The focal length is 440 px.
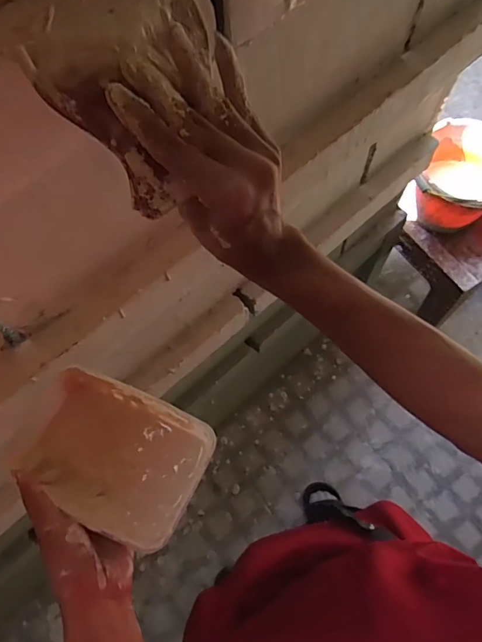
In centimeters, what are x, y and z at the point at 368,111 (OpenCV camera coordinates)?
(16.4, -26.8, 57.0)

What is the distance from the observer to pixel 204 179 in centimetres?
26.1

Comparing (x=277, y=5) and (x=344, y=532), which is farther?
(x=344, y=532)

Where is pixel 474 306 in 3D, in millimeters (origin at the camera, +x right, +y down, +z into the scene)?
(863, -52, 1623)

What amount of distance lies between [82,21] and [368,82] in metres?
0.436

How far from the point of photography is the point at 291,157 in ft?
1.750

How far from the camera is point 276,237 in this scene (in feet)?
1.102

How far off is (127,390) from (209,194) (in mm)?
223

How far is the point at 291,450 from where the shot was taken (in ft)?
4.899

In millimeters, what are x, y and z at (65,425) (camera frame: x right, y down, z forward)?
(-169, 101, 427)

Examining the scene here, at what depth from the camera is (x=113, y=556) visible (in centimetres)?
37.8

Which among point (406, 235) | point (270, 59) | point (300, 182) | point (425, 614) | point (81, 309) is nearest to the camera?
point (425, 614)

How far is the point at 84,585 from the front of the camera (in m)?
0.340

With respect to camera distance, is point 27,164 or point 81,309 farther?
point 81,309

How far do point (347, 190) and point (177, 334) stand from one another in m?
0.408

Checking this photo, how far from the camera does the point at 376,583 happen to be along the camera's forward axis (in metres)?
0.351

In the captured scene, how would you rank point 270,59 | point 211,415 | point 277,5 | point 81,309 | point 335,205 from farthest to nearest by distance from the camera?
point 211,415, point 335,205, point 81,309, point 270,59, point 277,5

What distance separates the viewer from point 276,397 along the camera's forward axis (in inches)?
61.15

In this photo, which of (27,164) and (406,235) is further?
(406,235)

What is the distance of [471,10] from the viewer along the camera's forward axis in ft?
2.009

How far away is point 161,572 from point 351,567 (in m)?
1.163

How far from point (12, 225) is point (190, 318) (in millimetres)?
384

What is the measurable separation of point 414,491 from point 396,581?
4.042 ft
